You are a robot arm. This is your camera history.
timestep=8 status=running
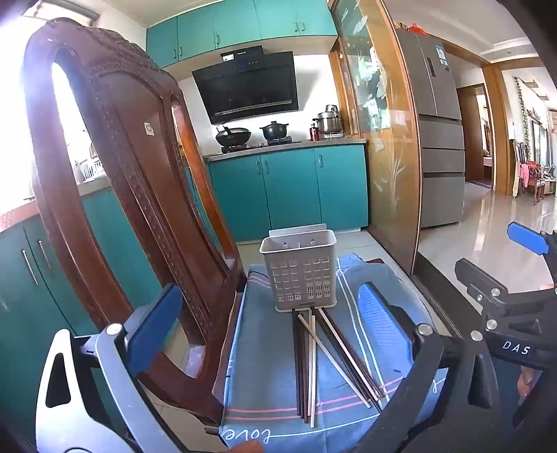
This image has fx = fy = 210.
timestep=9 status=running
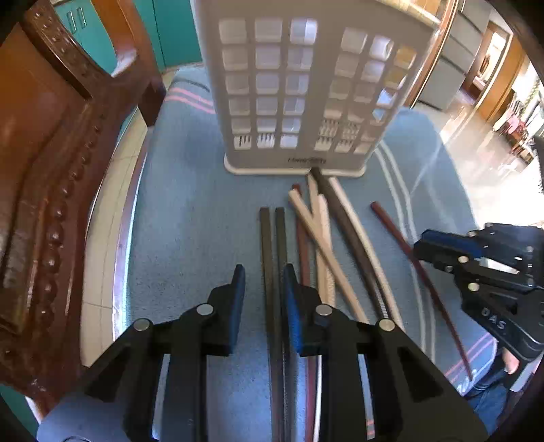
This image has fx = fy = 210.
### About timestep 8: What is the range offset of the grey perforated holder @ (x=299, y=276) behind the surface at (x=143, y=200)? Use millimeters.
174 millimetres

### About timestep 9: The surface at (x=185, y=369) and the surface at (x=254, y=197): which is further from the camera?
The surface at (x=254, y=197)

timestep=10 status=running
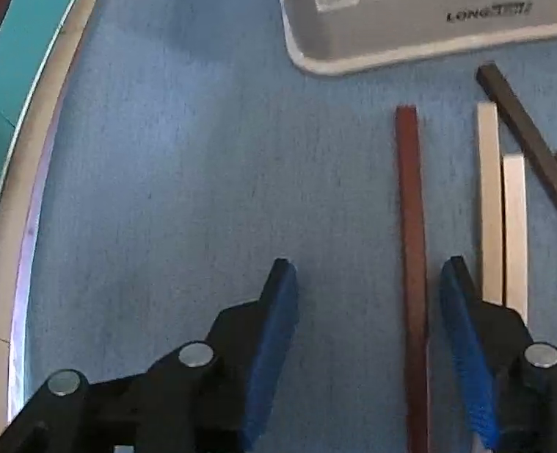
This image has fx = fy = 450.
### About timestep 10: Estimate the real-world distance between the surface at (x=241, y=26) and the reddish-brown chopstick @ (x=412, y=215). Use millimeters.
88 millimetres

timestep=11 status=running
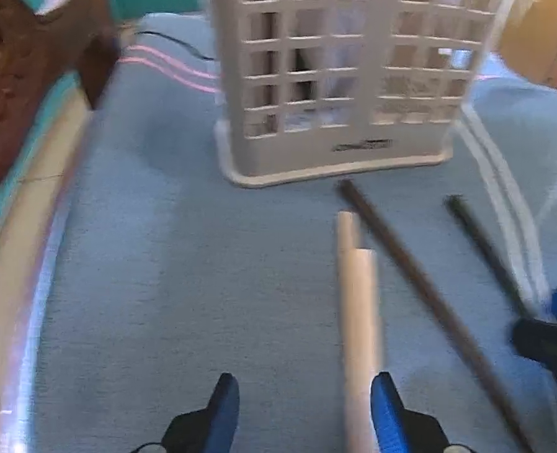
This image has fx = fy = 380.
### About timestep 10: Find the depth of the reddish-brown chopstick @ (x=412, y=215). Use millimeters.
110 millimetres

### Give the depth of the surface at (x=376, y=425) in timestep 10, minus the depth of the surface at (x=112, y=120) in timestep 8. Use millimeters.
-87 millimetres

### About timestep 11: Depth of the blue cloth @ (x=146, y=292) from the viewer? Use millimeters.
151 millimetres

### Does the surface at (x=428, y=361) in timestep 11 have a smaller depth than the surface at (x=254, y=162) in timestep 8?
Yes

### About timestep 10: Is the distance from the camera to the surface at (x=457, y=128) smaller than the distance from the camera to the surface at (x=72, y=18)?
Yes

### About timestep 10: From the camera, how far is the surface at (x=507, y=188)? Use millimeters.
108 millimetres

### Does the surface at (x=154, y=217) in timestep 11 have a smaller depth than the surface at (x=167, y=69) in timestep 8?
Yes

